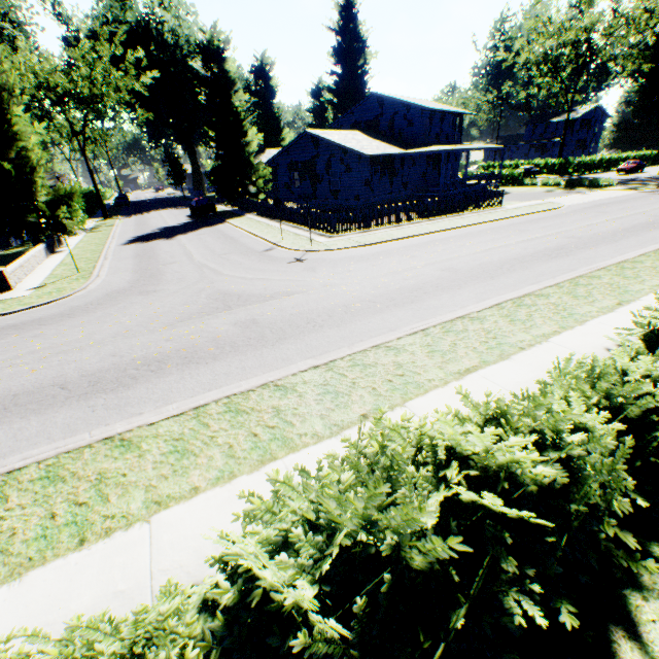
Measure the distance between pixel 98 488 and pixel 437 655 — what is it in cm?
457

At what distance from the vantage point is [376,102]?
1336 inches

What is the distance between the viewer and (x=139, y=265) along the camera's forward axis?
54.6 ft

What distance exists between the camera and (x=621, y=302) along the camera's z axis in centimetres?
877

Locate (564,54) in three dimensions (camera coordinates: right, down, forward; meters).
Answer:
(33.94, -39.73, 47.53)

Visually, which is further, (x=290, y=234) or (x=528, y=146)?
(x=528, y=146)

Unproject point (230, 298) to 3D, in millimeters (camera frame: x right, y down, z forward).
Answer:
(-3428, -1083, 11367)

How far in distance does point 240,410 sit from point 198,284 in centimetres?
858

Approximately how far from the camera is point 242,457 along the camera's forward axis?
4.87 metres

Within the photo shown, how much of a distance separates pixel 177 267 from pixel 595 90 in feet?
363

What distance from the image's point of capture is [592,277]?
10.6 meters

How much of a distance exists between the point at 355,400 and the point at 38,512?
15.3 ft

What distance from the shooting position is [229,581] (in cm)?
260

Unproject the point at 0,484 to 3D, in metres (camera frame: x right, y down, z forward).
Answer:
(-4.72, 2.22, 4.72)

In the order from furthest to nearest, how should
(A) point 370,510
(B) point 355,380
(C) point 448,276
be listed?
(C) point 448,276
(B) point 355,380
(A) point 370,510

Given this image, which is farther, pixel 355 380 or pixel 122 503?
pixel 355 380

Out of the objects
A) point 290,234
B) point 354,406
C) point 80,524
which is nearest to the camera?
point 80,524

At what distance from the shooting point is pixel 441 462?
327 cm

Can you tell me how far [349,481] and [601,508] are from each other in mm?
2553

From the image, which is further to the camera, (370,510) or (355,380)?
(355,380)

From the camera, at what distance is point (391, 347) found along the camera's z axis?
24.4ft

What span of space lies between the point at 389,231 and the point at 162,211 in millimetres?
34484

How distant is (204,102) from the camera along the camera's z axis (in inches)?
1289
